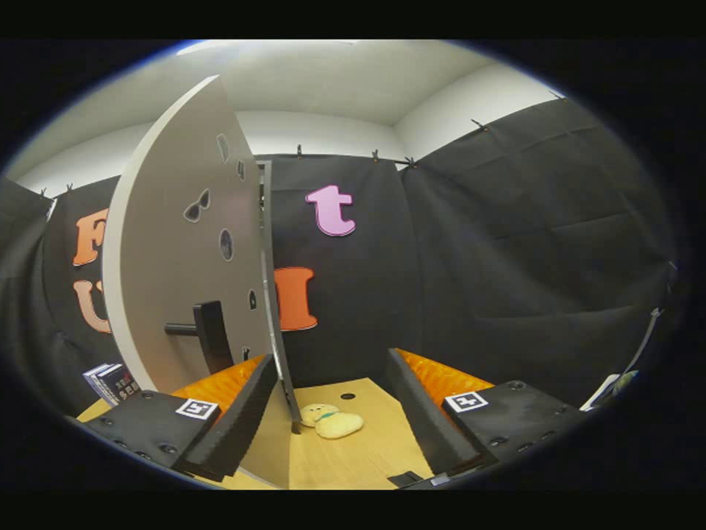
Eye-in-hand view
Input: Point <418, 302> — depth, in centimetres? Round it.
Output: 104
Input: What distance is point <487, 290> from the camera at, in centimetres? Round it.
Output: 80
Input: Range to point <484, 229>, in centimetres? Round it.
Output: 82
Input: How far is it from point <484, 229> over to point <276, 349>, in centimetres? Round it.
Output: 83
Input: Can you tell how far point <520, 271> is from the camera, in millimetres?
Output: 695
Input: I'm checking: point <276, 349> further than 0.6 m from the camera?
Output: No
